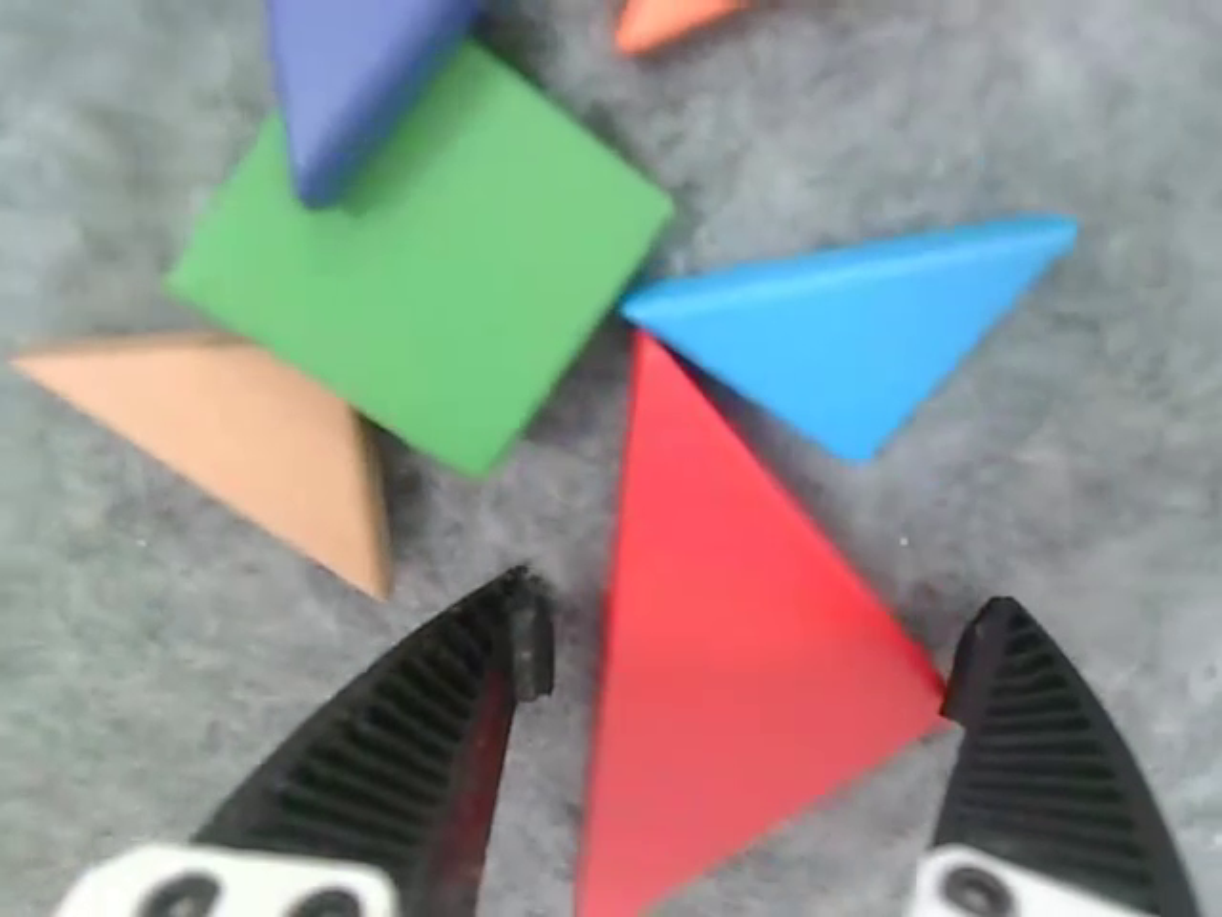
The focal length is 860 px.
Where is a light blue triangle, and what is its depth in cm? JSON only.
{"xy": [837, 339], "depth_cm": 9.1}
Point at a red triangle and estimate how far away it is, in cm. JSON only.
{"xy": [760, 679], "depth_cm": 10.9}
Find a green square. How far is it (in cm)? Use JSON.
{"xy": [443, 295], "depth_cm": 8.3}
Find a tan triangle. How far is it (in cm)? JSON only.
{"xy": [243, 425], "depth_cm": 9.3}
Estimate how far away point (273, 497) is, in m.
0.097
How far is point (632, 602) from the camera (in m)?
0.104
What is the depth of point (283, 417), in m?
0.093
